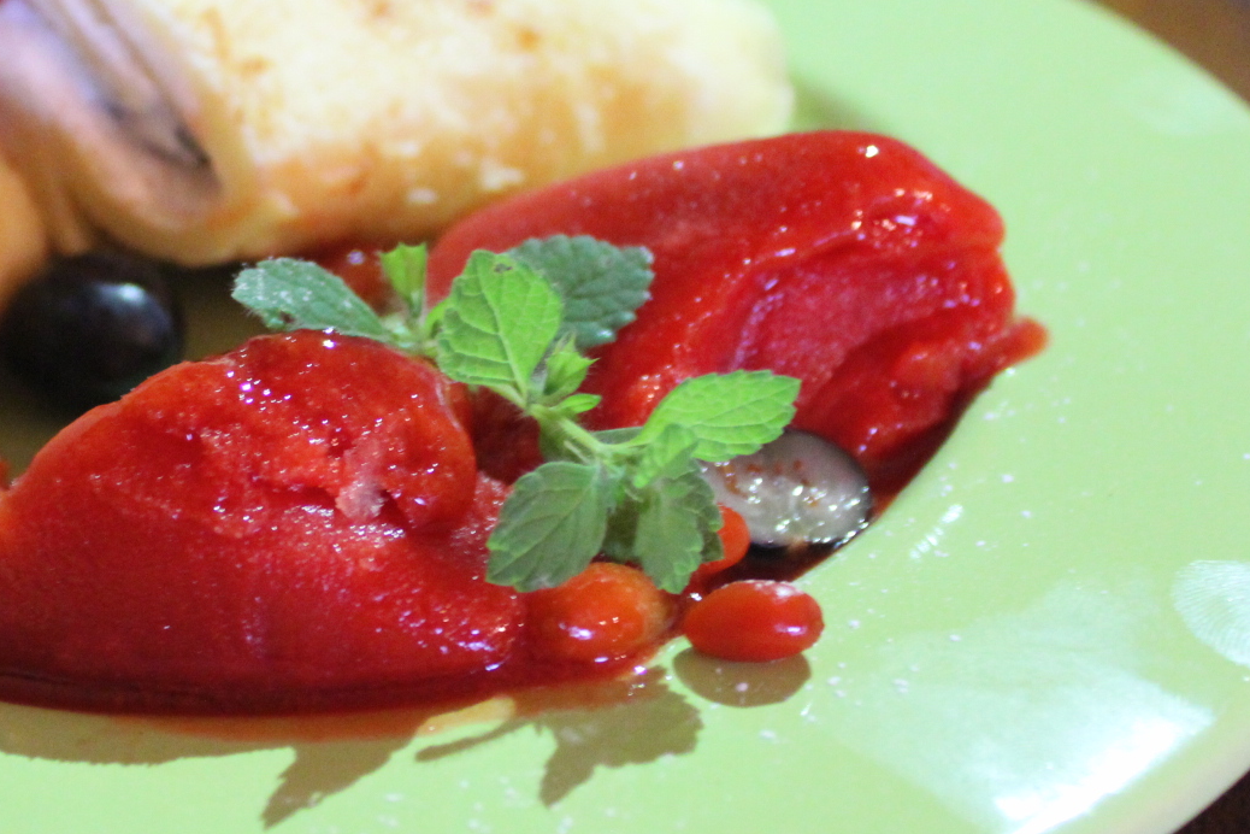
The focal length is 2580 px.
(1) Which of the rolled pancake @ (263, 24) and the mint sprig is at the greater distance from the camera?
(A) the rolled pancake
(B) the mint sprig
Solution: (A) the rolled pancake
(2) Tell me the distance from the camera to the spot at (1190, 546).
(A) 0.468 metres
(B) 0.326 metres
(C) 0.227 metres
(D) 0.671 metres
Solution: (C) 0.227 metres
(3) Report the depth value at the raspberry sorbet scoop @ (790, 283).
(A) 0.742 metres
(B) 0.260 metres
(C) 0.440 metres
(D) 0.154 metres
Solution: (B) 0.260 metres
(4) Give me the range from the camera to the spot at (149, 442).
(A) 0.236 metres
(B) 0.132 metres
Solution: (A) 0.236 metres
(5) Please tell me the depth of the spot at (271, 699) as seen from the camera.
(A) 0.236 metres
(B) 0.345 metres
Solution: (A) 0.236 metres
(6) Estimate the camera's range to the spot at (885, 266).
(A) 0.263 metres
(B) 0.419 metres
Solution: (A) 0.263 metres
